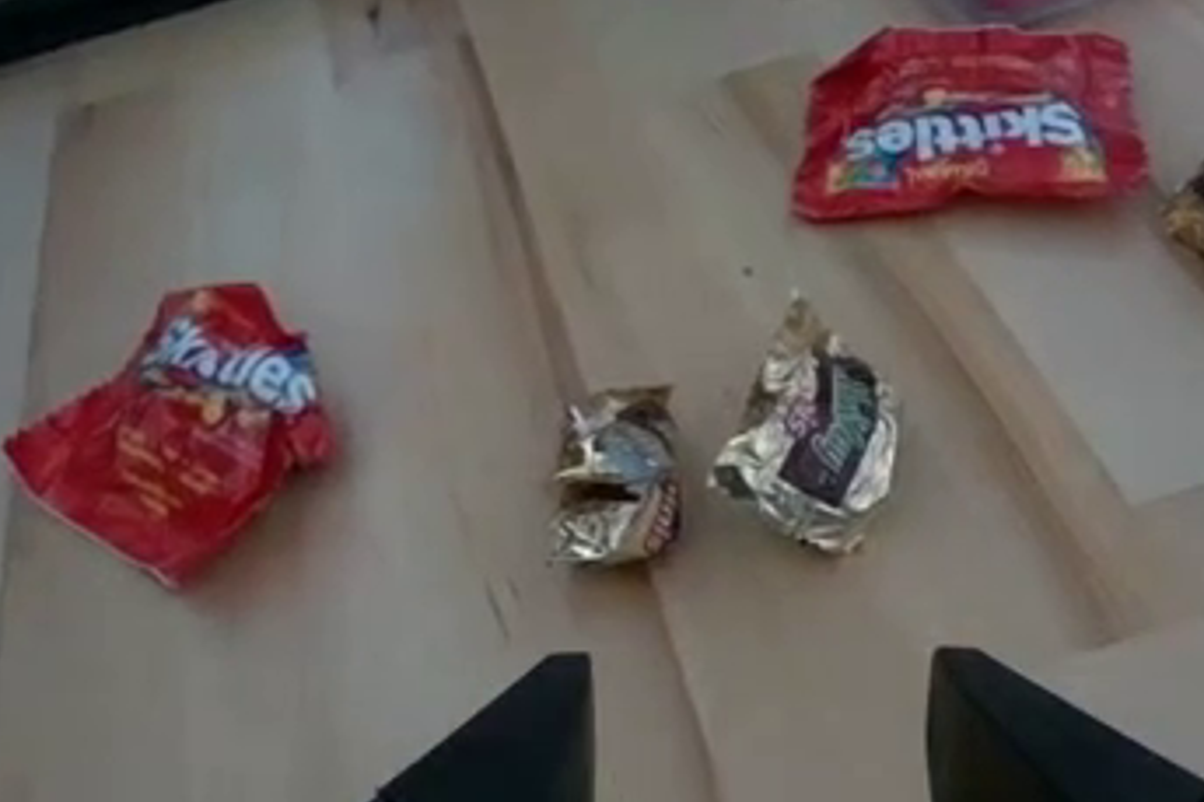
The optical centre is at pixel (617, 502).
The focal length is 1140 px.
xyz of the red candy packet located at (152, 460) relative to the camera, in centimeters, axes x right, y down, z forward.
(-10.5, -0.9, 25.3)
Determine the vector, in centimeters, from the camera's origin to the gold-and-dark wrapper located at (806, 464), with components along x right, y down, z forward.
(3.5, -0.7, 21.6)
